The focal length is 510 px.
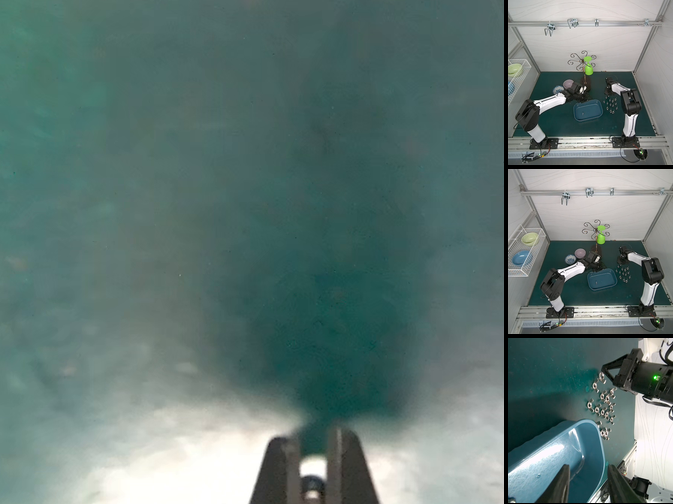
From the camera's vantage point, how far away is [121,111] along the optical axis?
0.109 meters

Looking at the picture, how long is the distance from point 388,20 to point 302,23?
1.8 cm

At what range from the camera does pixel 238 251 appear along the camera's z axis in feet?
0.364

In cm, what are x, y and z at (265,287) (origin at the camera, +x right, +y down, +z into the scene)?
(0.3, 0.7, 11.2)

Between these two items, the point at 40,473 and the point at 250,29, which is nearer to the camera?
the point at 250,29

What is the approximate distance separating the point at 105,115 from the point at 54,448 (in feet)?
0.235

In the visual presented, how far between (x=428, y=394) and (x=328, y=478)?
36mm

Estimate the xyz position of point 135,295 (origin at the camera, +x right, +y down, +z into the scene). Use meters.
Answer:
(-0.026, 0.008, 0.115)

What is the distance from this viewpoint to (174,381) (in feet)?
0.385

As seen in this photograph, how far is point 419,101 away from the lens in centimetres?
10.2

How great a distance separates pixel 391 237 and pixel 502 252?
2.4cm

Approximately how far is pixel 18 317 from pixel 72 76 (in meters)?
0.052

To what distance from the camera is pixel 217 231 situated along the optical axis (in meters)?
0.111

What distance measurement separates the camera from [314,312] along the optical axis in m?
0.111

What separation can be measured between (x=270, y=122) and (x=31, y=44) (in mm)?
54

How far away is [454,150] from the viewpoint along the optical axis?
0.103 m

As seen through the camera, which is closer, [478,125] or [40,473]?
[478,125]

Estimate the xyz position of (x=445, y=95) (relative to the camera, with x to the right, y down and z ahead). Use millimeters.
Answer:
(40, -31, 101)

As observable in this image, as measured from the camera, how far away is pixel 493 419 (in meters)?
0.112

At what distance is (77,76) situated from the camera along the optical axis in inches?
4.25
